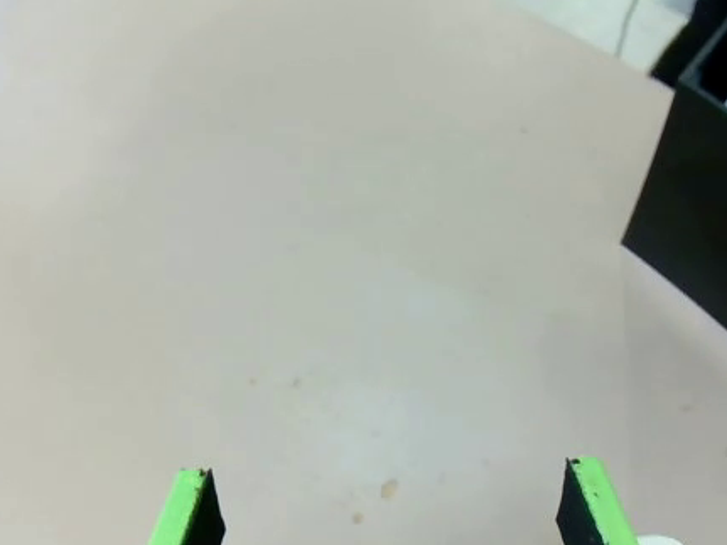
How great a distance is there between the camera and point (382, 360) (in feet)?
1.095

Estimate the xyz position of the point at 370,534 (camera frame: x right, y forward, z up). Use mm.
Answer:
(4, 296, -134)

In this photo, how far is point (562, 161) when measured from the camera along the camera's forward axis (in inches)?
14.36

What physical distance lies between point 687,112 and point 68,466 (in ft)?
1.263

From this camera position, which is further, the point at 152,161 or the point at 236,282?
the point at 152,161

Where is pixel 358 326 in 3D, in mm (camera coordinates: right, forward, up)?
(-3, 344, -30)

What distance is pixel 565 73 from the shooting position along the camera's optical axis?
0.393m

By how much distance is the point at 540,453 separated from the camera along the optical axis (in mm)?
298

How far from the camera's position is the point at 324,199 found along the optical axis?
38.3 centimetres

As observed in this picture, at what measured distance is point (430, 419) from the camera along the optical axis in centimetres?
31.5

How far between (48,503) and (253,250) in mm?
209

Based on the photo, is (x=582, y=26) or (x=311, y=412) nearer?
(x=311, y=412)

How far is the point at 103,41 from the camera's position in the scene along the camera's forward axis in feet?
1.647

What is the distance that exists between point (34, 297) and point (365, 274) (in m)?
0.240

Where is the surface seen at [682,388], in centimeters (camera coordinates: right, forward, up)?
(17.2, 29.6, -6.0)

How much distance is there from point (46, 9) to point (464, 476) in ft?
1.987

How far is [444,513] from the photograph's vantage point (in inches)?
11.58

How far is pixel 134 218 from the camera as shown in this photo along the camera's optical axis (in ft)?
1.336

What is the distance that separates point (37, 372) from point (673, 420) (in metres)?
0.394

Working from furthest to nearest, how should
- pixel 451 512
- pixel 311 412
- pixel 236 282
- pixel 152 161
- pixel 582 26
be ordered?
1. pixel 582 26
2. pixel 152 161
3. pixel 236 282
4. pixel 311 412
5. pixel 451 512

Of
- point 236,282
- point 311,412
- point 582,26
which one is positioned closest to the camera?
point 311,412

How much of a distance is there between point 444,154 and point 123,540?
30.5cm

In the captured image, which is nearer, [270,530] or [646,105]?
[270,530]
